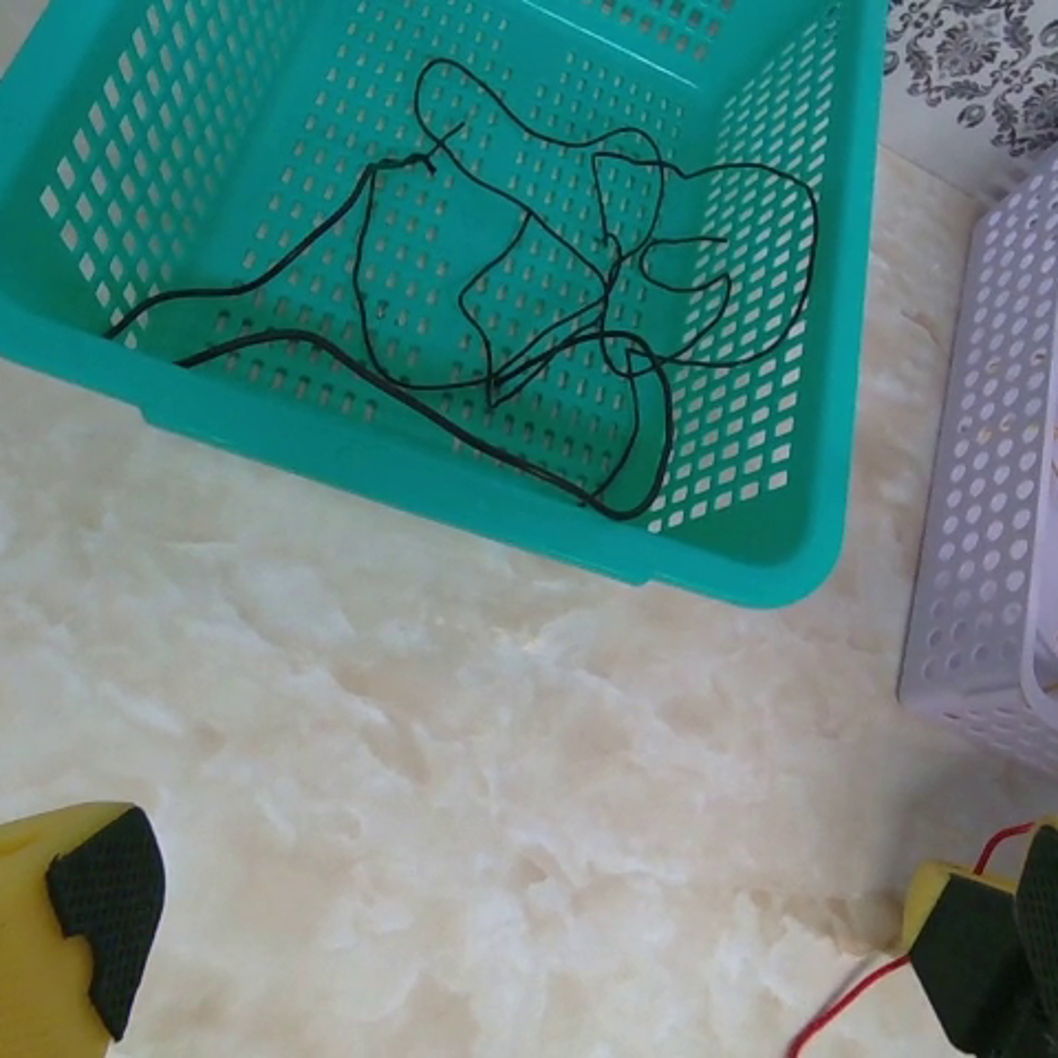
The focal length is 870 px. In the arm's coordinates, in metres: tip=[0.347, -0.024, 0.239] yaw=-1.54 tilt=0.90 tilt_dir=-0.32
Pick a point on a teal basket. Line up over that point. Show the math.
Teal basket: pixel (162, 144)
Going straight down, the gripper lands at: (318, 861)
Gap right in the image ≈ -0.084 m
Gap up in the image ≈ 0.220 m
Image right, in the arm's axes = (cos(yaw), sin(yaw)) = (cos(-1.54), sin(-1.54)) = (0.031, -1.000)
Image up, in the arm's axes = (-sin(yaw), cos(yaw)) = (1.000, 0.031)
Move = gap right × image right + gap up × image up = -0.084 × (0.031, -1.000) + 0.220 × (1.000, 0.031) = (0.217, 0.091) m
Goal = tip + move = (0.347, -0.024) + (0.217, 0.091) = (0.564, 0.067) m
Distance to move = √(0.217² + 0.091²) = 0.235 m
Already lined up (within 0.02 m)? 0.235 ≥ 0.02, so no
